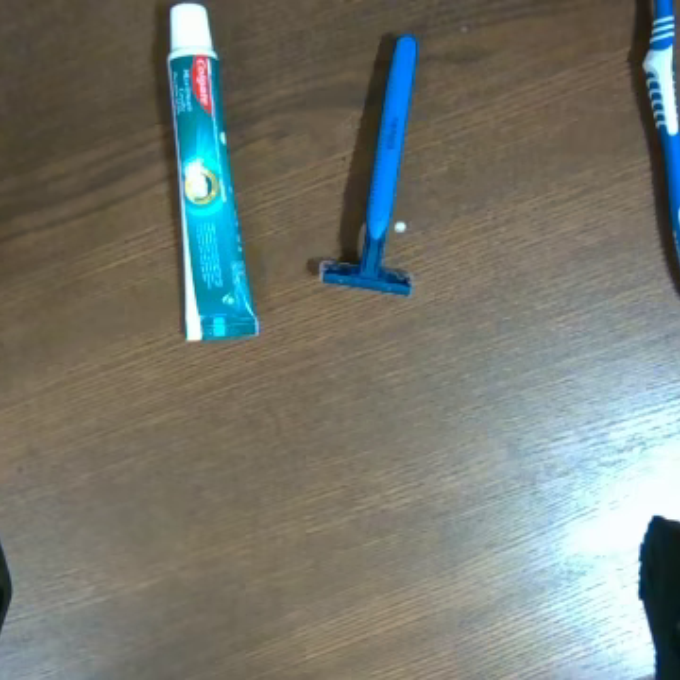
[request] Does hugging the right side of the frame give less or more clearance from the blue-and-white toothbrush at (660, 57) than hugging the left side?
[reply] less
[request] Panning which way, left or right, would be a mistake if you want the blue-and-white toothbrush at (660, 57) centred in the shot?
[reply] left
[request] If this photo were rotated 180 degrees, which would then sit nearer the top edge, the blue-and-white toothbrush at (660, 57) or the toothpaste tube at (220, 308)?
[reply] the toothpaste tube
